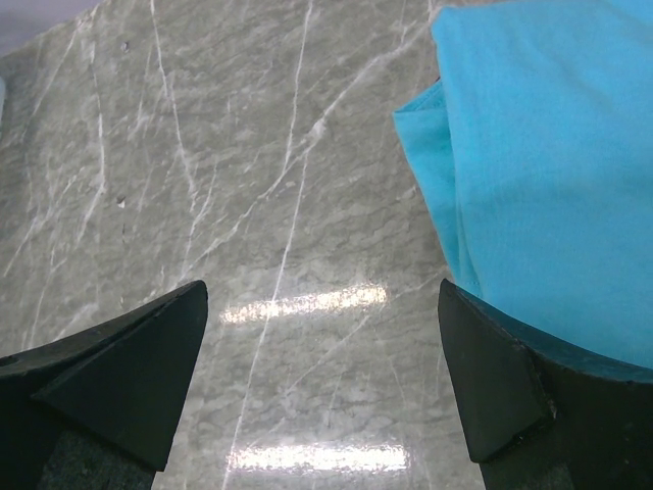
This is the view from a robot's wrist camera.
Depth-wise, which is further back, the spot at 497,263 or the spot at 264,123? Reply in plain English. -> Comparing the spot at 497,263 with the spot at 264,123, the object at greater depth is the spot at 264,123.
Depth-wise, which is further back, the spot at 200,46 or the spot at 552,263? Reply in plain English. -> Comparing the spot at 200,46 with the spot at 552,263, the object at greater depth is the spot at 200,46.
Depth-wise, which is further back, the spot at 177,454 or the spot at 137,172? Reply in plain English. -> Comparing the spot at 177,454 with the spot at 137,172, the object at greater depth is the spot at 137,172.
Under 9 inches from the camera, the spot at 299,148? -> no
